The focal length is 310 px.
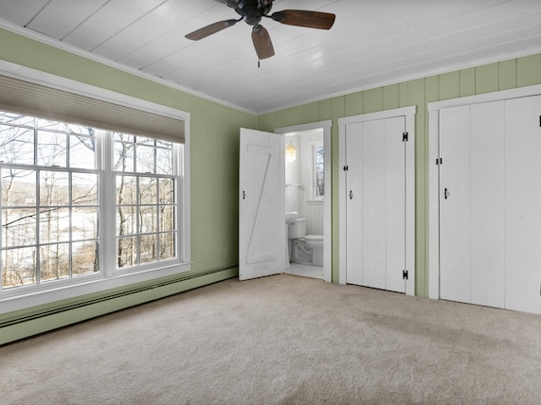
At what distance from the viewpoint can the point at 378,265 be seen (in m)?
3.74

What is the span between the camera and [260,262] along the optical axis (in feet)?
14.4

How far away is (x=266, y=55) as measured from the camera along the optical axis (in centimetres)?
234

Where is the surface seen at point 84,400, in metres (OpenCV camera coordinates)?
(-1.01, 1.08, 1.71)

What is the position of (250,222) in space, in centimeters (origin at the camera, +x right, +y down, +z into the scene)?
(-27, 28, 430)

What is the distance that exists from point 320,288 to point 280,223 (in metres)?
1.20

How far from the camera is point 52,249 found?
2.73 m

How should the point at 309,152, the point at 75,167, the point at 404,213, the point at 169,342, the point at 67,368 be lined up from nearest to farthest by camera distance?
the point at 67,368
the point at 169,342
the point at 75,167
the point at 404,213
the point at 309,152

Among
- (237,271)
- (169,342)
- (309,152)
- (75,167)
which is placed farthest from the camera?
(309,152)

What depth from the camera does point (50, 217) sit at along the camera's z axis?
2.71 meters

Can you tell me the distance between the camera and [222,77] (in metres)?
3.50

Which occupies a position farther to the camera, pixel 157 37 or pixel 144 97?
pixel 144 97

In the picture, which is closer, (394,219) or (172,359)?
(172,359)

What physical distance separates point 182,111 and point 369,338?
311 centimetres

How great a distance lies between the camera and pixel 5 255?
2467 millimetres

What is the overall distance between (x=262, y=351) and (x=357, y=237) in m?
2.11

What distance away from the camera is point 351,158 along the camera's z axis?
3943 millimetres

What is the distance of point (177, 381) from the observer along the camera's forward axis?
1874 millimetres

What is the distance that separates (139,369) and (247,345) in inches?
29.2

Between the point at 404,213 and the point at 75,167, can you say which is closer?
the point at 75,167

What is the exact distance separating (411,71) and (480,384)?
296 centimetres

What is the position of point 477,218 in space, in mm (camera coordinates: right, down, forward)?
(2095, 158, 3137)

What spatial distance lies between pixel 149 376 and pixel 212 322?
87 centimetres
